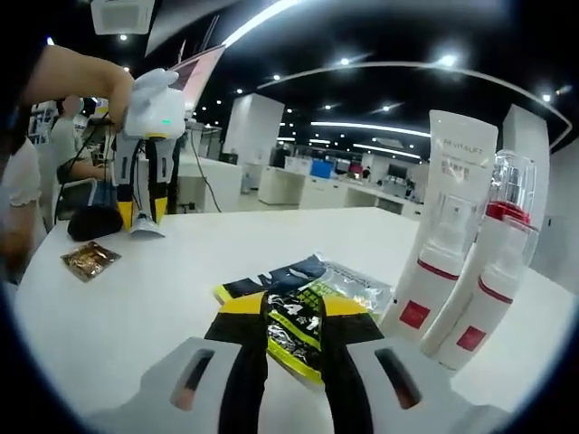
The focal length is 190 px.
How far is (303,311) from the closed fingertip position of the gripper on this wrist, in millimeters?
44

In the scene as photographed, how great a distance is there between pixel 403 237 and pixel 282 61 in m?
3.550

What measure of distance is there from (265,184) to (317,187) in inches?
48.57

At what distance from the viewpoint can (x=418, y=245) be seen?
97mm

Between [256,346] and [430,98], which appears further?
[430,98]

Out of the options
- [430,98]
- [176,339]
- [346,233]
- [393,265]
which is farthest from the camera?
[430,98]

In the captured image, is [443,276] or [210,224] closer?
[443,276]

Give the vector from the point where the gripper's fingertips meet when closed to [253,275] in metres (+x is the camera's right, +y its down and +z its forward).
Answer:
(-0.055, 0.014, 0.077)

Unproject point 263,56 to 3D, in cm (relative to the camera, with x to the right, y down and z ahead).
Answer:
(-52.0, -279.2, 252.7)

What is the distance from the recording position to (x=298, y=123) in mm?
5010

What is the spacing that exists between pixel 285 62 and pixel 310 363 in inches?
150.52

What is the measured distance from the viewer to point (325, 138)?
492.0cm

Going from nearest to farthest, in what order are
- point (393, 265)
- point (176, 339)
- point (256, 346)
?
point (256, 346) → point (176, 339) → point (393, 265)

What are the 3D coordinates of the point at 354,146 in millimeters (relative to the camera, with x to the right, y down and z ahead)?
(1648, -1824, 4765)

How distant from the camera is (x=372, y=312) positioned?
166 mm

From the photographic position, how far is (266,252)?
0.266 meters

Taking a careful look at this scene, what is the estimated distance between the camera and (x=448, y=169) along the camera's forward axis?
9.5 cm

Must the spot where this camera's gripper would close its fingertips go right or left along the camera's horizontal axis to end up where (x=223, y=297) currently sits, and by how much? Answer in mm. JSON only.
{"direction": "left", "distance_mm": 73}

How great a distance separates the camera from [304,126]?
4988 mm

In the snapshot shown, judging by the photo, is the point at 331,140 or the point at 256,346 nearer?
the point at 256,346

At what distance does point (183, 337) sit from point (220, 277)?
0.294 ft

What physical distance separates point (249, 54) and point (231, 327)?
382.9 centimetres

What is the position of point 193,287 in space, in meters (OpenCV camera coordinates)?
(-0.097, 0.072, 0.159)

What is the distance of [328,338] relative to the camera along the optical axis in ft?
0.227

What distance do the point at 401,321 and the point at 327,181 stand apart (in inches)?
106.57

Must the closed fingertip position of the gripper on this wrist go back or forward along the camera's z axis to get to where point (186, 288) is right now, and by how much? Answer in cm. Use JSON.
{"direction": "forward", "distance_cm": 2.5}

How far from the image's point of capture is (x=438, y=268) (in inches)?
3.08
